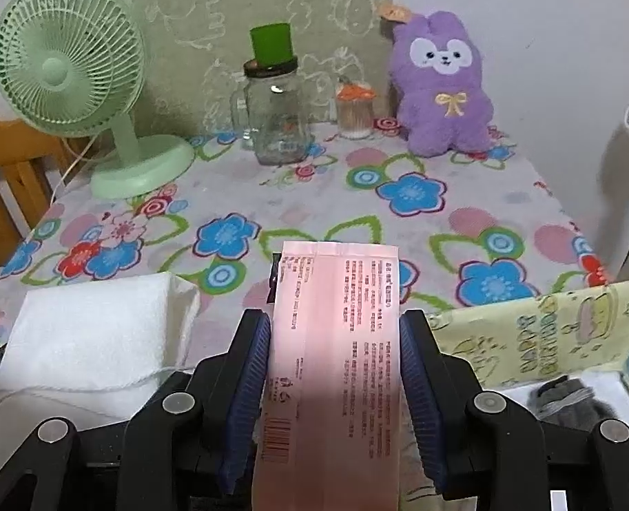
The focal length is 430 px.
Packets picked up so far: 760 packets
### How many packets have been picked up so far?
760 packets

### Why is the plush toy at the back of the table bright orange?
The plush toy is actually purple, not orange.

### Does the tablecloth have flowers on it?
Yes, it does.

### Please tell me the depth of the pink packet at (333,384) as seen from the camera. Use a full sentence.
The depth of the pink packet at (333,384) is 11 cm.

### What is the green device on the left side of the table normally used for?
It is a fan, used to blow air and keep people cool.

